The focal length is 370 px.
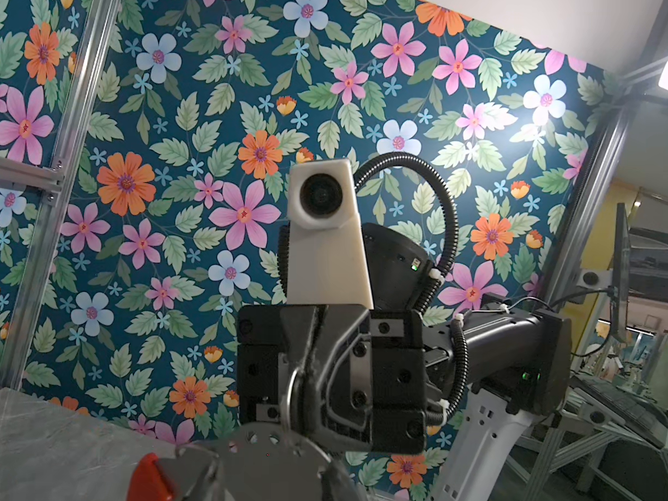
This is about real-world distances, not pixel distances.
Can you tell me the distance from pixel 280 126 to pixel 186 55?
0.226 metres

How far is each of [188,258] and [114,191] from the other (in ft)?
0.639

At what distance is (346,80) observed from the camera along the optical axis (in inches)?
30.16

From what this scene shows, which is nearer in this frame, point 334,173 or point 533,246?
point 334,173

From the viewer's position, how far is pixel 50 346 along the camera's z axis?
2.211 ft

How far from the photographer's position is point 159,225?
70.9 centimetres

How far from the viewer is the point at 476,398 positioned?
50.1 cm

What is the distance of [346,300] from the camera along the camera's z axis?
0.725ft

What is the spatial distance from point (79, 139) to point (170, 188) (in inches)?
7.72

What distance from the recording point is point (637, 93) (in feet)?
2.673

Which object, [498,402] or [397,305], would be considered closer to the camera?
[397,305]

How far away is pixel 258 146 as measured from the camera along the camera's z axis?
2.424ft

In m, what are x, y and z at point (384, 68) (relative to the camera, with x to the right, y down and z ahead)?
(0.090, -0.337, 0.779)

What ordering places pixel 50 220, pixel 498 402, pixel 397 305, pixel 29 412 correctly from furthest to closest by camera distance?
pixel 50 220, pixel 29 412, pixel 498 402, pixel 397 305

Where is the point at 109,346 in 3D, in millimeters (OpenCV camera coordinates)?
(-477, 190, 698)

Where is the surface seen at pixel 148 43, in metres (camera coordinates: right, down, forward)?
(-0.373, -0.384, 0.699)

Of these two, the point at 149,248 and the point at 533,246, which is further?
the point at 533,246

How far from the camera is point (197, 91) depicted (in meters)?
0.716

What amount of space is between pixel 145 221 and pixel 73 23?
34.8cm

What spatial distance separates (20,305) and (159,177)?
367mm

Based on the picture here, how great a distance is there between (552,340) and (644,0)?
0.792 metres

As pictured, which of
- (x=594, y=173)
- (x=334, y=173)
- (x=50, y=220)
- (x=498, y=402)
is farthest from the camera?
(x=594, y=173)

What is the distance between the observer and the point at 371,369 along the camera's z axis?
187 millimetres
